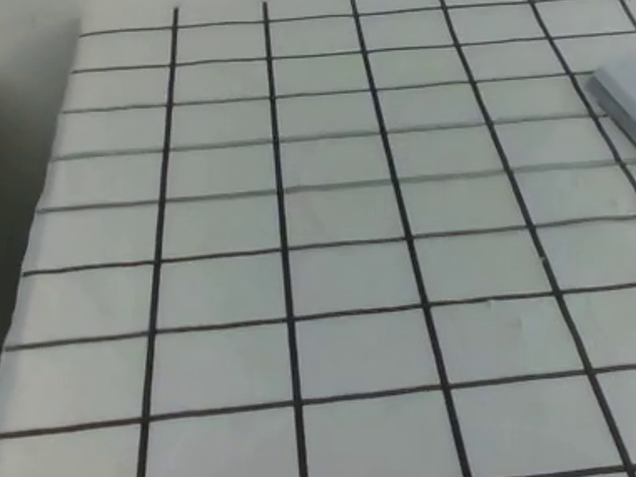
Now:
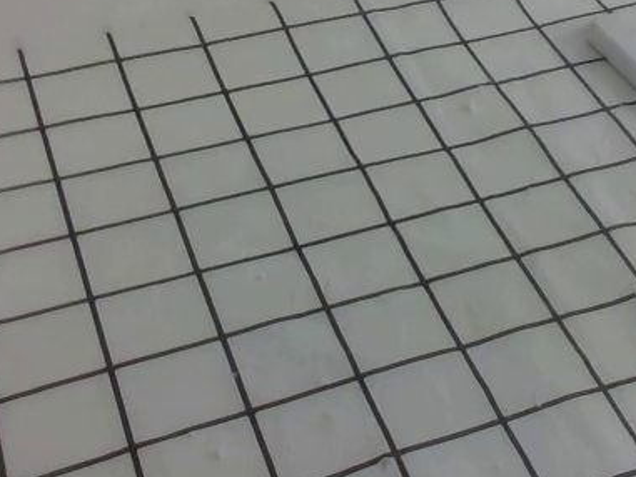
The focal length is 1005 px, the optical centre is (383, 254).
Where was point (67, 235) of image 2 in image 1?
[377, 133]
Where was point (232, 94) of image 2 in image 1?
[555, 40]
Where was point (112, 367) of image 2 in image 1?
[411, 237]
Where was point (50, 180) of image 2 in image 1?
[365, 90]
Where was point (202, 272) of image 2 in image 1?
[512, 174]
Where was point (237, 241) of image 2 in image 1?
[552, 152]
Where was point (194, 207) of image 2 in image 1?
[508, 122]
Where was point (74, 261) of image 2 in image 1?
[382, 150]
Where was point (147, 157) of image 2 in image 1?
[463, 80]
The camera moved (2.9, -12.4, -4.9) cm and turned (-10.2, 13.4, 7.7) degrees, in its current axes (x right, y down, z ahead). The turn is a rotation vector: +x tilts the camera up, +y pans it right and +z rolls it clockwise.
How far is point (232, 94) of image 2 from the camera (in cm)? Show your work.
Match in image 1: (555, 40)
Lens distortion: small
With the camera's turn undone = (555, 40) rotated by (10.2, -13.4, -7.7) degrees = (277, -160)
Shift in y = -160 - 94 = -254 px
Pixels from centre = -160 - 254 = -414 px
Depth = (focal length · move down - pixels from centre · move ahead) / shift = (1005 · (-12.4) - (-414) · (-4.9)) / (-254) = (-12462 - 2028.6) / (-254) = -14490.6 / (-254) = 57.0 cm
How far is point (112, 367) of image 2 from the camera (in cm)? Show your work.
Match in image 1: (411, 237)
Lens distortion: small
With the camera's turn undone = (411, 237) rotated by (10.2, -13.4, -7.7) degrees = (156, 65)
Shift in y = 65 - 367 = -302 px
Pixels from centre = 65 - 254 = -189 px
Depth = (focal length · move down - pixels from centre · move ahead) / shift = (1005 · (-12.4) - (-189) · (-4.9)) / (-302) = (-12462 - 926.1) / (-302) = -13388.1 / (-302) = 44.3 cm
